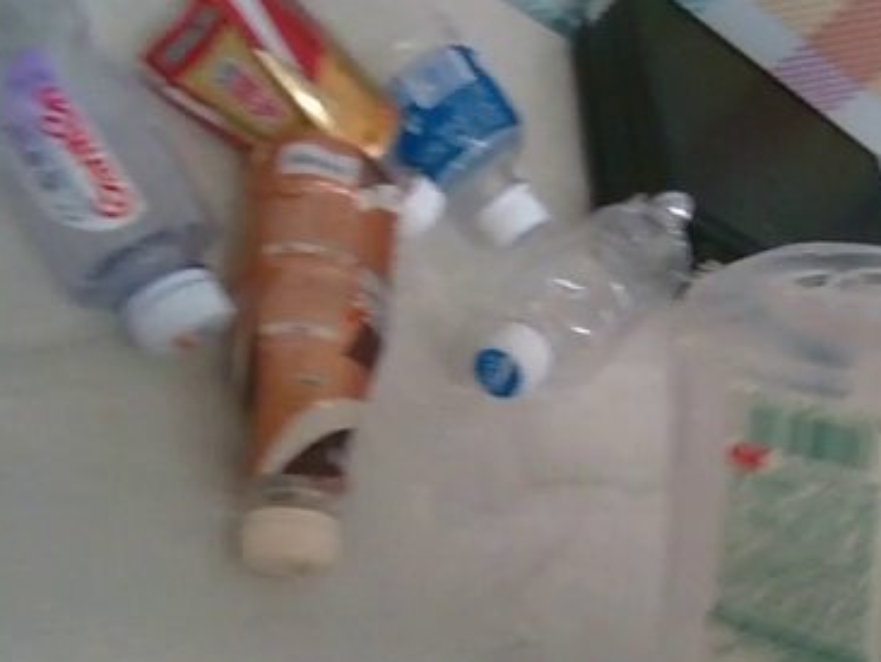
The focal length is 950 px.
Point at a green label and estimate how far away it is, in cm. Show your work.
Pixel: (795, 607)
Opposite edges: (715, 596), (878, 611)
Size in the image = √((878 - 715)² + (611 - 596)²) = 164 px
Actual size ≈ 2.6 cm
Depth = focal length · actual size / size in the image = 950 · 2.6 / 164 = 15.1 cm
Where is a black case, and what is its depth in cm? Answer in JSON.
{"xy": [677, 111], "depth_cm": 55.7}
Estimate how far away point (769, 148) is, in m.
0.630
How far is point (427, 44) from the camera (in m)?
0.434
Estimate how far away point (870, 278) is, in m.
0.149
